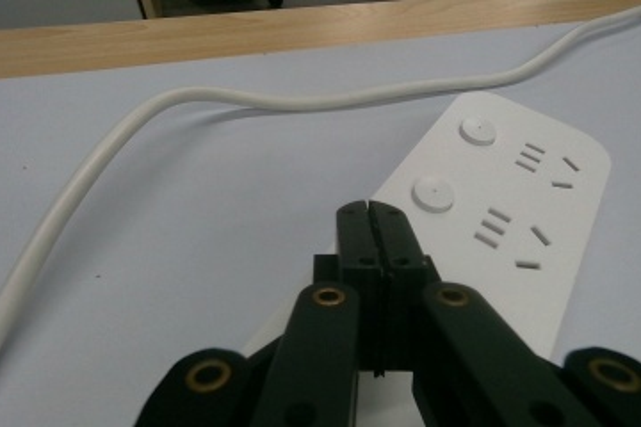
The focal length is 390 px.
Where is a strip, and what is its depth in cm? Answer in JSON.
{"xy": [520, 205], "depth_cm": 13.5}
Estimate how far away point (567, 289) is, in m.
0.117
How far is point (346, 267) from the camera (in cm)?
7.8
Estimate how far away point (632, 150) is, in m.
0.207
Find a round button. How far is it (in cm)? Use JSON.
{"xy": [431, 193], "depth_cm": 13.3}
